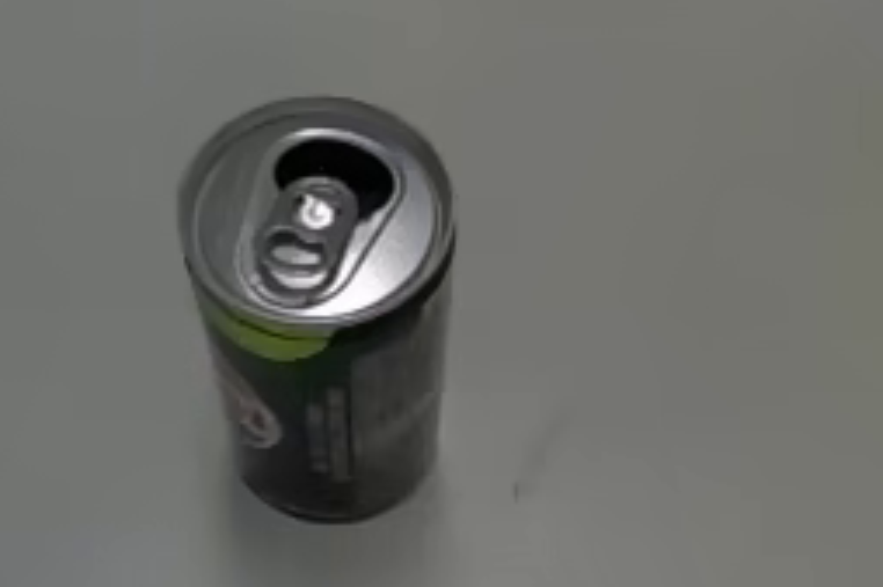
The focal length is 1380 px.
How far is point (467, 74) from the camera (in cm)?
39.7
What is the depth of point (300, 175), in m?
0.263
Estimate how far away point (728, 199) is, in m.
0.382
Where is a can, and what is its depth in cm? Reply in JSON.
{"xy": [321, 276], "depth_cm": 24.7}
